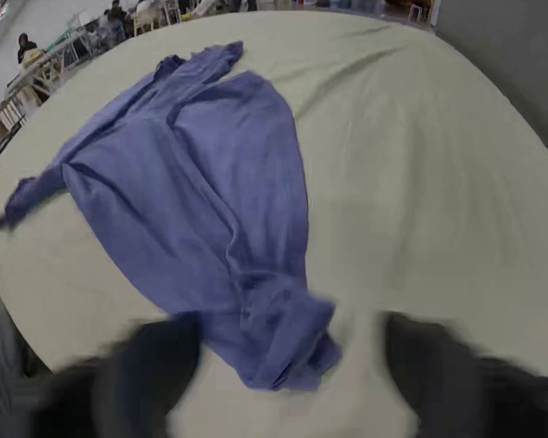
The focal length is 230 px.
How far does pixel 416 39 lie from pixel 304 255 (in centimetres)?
93.2

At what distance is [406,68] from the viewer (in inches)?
13.98

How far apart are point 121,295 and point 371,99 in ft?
1.279

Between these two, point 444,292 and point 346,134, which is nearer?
point 444,292

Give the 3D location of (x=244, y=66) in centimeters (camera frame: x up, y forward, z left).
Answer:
(30.0, 37.6, 6.3)

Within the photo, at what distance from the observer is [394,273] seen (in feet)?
0.514

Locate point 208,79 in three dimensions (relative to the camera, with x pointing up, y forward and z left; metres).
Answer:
(0.244, 0.338, 0.119)

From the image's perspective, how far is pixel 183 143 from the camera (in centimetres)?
25.0

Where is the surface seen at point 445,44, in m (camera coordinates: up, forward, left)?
(0.728, 0.552, -0.697)

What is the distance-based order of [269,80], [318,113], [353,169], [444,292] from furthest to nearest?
1. [269,80]
2. [318,113]
3. [353,169]
4. [444,292]

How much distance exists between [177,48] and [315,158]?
69.0 cm

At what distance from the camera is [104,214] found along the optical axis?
204 millimetres

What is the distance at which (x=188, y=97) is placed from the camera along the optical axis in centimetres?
29.7

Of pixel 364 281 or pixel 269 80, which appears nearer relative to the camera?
pixel 364 281

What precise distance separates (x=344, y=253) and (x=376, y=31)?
83.1 centimetres

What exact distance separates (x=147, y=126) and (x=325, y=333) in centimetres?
33.3

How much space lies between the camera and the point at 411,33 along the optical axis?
1.951ft

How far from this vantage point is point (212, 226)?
0.624 feet

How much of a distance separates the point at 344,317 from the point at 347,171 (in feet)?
0.448

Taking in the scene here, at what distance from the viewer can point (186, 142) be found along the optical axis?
0.252 meters

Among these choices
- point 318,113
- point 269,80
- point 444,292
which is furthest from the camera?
point 269,80

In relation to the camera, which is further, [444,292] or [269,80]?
[269,80]

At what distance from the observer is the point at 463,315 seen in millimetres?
129
